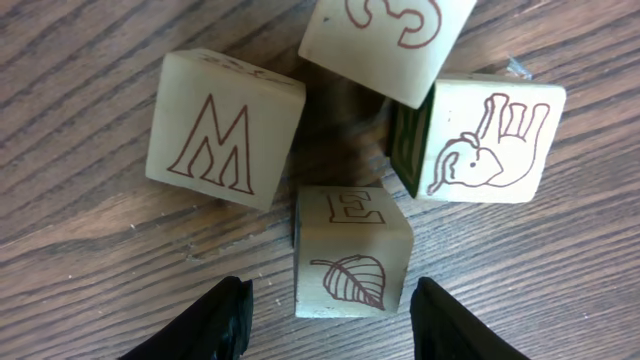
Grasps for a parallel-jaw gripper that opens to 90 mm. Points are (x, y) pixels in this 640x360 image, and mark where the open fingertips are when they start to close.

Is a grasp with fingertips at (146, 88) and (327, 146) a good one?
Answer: Yes

